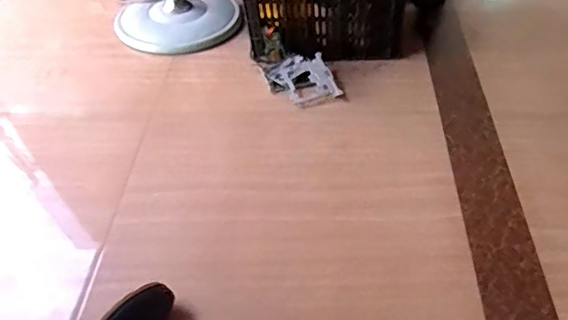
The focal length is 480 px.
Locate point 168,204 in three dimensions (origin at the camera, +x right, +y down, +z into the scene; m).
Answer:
(-0.265, 0.111, 1.209)

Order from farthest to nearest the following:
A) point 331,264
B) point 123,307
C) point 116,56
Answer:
point 116,56, point 331,264, point 123,307

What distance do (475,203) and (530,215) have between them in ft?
0.442

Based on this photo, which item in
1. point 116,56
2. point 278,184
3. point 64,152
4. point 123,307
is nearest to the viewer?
point 123,307

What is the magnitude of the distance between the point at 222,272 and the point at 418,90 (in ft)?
2.631

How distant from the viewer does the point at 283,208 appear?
116.4cm

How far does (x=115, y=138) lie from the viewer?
4.750 ft

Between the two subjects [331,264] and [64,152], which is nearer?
[331,264]

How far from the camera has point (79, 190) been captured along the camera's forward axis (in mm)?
1339

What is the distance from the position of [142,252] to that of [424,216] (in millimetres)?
640

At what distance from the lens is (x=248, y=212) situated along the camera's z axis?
3.828 ft

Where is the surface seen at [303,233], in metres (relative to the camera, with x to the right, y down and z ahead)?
(0.049, 0.172, 1.107)

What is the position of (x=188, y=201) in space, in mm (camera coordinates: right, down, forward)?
(-220, 103, 1214)

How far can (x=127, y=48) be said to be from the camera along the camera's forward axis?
1704 millimetres

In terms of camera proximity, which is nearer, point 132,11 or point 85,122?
point 85,122

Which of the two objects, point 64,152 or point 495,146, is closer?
point 495,146

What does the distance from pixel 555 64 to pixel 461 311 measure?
1105 millimetres

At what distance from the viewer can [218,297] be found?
3.349ft

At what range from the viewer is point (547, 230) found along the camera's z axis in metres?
1.025

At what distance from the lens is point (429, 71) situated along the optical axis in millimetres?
1514

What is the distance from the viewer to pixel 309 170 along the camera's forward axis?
1.251m

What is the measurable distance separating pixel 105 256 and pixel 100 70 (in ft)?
2.471

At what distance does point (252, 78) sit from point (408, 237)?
2.439 ft
